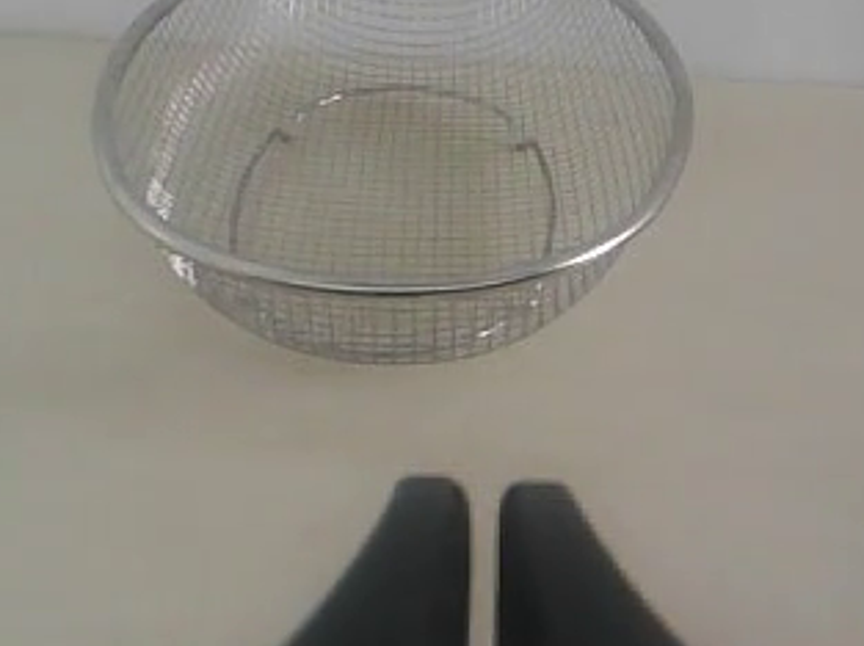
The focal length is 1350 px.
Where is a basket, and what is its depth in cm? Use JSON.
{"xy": [387, 144], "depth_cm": 60.7}
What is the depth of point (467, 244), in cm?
53.5
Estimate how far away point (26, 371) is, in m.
0.458
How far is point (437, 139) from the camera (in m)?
0.613
